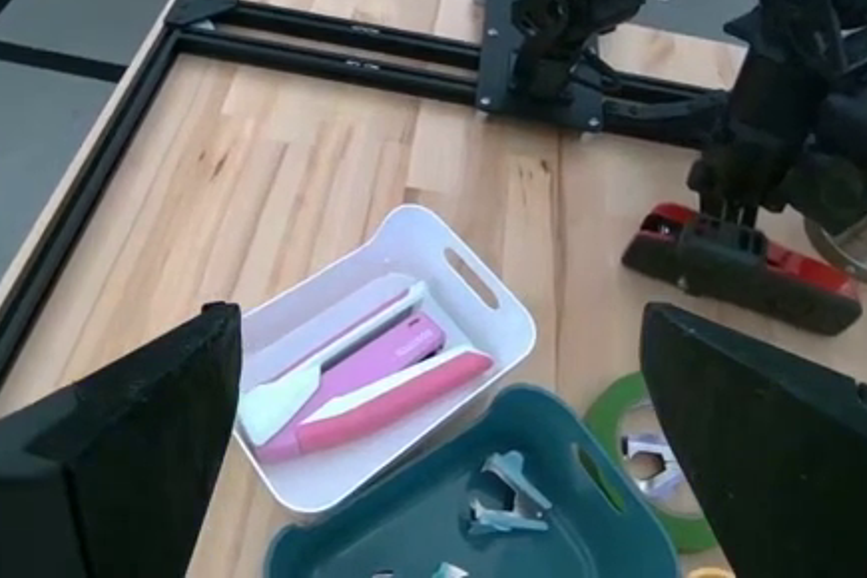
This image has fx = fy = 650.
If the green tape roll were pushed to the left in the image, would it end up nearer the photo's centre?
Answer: yes
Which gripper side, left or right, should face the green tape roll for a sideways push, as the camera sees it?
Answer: right
